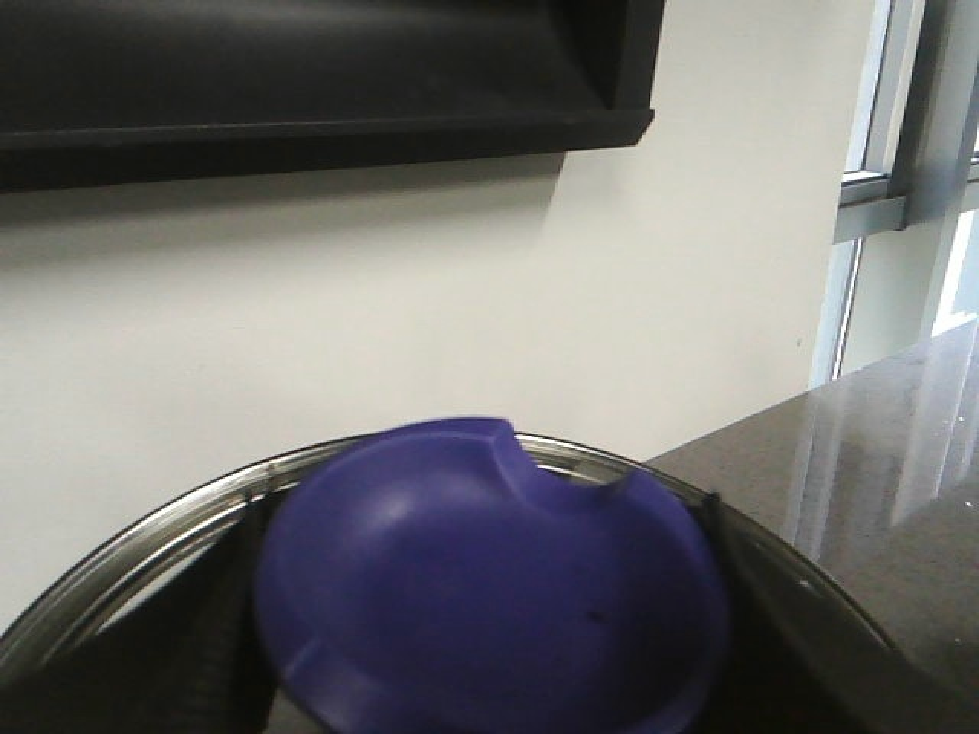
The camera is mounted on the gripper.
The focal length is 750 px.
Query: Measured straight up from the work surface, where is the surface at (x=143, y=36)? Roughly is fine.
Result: It's 355 mm up.
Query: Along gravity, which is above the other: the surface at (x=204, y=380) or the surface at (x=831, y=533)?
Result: It's the surface at (x=204, y=380).
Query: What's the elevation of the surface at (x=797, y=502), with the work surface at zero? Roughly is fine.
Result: Its height is 0 mm.
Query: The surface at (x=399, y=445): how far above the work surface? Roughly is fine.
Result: It's 312 mm up.
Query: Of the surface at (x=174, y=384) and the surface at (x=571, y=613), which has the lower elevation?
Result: The surface at (x=174, y=384) is lower.
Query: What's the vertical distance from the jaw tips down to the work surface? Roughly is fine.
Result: I'd estimate 290 mm.
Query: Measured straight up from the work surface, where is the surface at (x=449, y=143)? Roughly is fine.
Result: It's 304 mm up.
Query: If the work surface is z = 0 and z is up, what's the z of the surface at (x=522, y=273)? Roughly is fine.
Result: Its height is 201 mm.
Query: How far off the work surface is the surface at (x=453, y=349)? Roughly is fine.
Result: It's 158 mm up.
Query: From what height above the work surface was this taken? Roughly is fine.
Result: It's 365 mm up.
